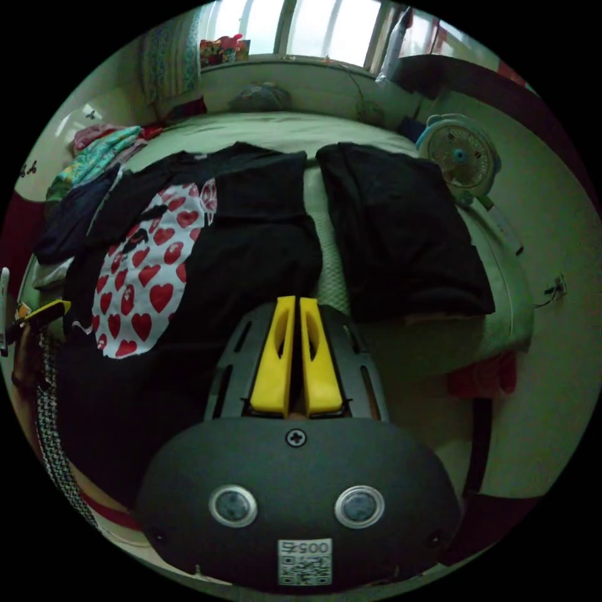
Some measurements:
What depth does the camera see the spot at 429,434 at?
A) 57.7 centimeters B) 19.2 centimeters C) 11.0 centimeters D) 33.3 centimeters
A)

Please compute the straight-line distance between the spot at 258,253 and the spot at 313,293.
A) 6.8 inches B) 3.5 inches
B)

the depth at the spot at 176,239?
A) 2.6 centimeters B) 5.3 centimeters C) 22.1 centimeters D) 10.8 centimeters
C)

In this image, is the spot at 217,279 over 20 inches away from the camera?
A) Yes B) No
B)

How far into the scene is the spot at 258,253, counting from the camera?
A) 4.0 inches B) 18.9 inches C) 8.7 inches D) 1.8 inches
C)

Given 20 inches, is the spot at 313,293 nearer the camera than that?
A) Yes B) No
A)

